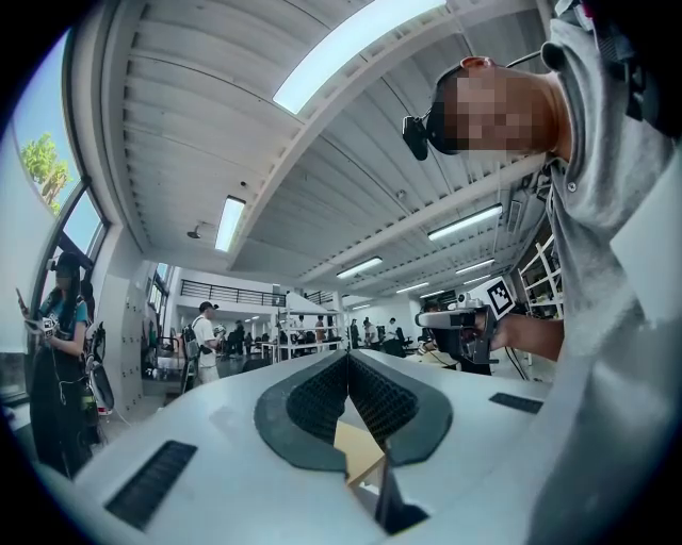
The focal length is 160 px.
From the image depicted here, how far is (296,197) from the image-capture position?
190.9 centimetres

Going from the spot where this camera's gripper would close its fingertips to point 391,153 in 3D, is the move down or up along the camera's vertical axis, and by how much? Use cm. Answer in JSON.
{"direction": "up", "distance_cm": 130.1}

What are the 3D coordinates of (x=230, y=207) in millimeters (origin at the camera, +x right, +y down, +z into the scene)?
(-1185, -669, 1403)

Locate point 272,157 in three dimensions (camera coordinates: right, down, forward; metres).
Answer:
(-0.725, -1.145, 1.330)

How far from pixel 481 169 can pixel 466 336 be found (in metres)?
2.510

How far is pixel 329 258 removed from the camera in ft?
11.780

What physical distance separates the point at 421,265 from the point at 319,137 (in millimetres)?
3777

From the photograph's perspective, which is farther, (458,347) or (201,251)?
(201,251)

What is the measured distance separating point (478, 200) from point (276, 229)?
131.57 inches

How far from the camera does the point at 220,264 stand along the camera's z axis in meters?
3.009

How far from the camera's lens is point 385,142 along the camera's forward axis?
1326mm

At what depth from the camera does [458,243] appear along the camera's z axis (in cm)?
337.2

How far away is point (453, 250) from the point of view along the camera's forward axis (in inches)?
143.37

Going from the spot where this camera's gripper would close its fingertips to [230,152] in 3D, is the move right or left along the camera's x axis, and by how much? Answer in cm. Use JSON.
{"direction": "left", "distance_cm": 112.5}

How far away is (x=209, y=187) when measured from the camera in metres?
1.459

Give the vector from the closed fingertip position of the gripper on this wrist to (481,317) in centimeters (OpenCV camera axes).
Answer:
(23.2, 2.9, 11.9)

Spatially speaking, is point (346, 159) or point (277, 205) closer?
point (346, 159)

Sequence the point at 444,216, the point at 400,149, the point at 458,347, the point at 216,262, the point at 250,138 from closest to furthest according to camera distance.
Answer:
the point at 458,347
the point at 250,138
the point at 400,149
the point at 444,216
the point at 216,262

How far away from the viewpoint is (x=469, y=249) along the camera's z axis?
3648mm

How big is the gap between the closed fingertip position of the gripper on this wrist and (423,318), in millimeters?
207

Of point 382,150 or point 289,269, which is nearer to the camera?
point 382,150

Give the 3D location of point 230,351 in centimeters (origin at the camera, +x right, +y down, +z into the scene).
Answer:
(-411.9, 291.4, 474.6)

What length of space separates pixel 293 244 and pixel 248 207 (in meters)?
1.134

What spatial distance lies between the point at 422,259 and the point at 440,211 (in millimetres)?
2091

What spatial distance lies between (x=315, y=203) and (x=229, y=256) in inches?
88.65

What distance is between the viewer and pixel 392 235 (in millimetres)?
2656

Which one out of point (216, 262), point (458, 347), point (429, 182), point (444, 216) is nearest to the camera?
point (458, 347)
